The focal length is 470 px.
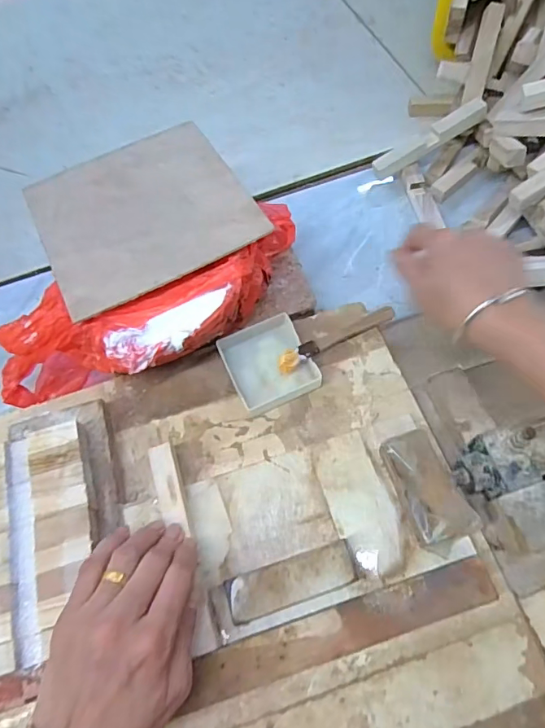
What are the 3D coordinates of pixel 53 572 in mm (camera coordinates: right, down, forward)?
(-152, 144, 329)

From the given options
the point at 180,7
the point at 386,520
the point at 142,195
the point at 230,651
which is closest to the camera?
the point at 230,651

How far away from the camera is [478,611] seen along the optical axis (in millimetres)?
336

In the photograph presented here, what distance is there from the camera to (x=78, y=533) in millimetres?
339

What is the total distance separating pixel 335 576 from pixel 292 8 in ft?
2.637

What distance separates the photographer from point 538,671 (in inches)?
12.60

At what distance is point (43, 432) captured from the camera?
0.374 meters

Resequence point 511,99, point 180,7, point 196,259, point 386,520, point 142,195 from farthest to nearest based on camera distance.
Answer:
point 180,7, point 511,99, point 142,195, point 196,259, point 386,520

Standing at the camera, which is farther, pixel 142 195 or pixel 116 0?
pixel 116 0

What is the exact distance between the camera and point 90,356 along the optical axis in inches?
16.22

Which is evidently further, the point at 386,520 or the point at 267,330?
the point at 267,330

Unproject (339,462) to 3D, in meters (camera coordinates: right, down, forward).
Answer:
(0.054, 0.080, 0.385)

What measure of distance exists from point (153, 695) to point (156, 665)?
0.049 feet

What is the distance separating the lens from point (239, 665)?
315mm

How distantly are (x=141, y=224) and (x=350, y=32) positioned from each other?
527 millimetres

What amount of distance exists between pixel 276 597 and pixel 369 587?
6.9 centimetres

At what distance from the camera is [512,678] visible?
319mm

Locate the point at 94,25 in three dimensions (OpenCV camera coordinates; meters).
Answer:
(-0.285, -0.542, 0.759)

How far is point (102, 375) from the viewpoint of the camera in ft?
1.513

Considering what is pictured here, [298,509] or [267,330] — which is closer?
[298,509]

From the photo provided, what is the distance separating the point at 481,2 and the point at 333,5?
0.271m

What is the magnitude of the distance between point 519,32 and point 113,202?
0.508 m

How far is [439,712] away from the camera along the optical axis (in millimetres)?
313
